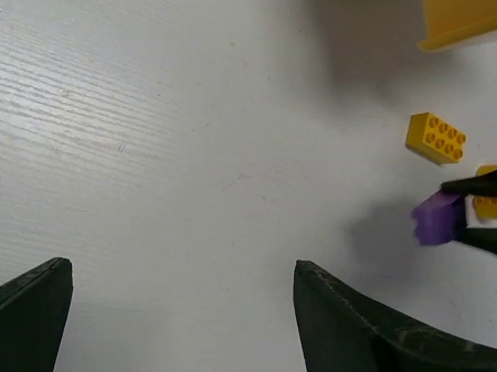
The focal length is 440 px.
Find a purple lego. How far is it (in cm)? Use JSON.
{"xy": [441, 219], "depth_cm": 32.9}
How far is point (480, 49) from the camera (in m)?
0.48
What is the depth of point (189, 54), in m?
0.32
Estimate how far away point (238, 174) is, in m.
0.34
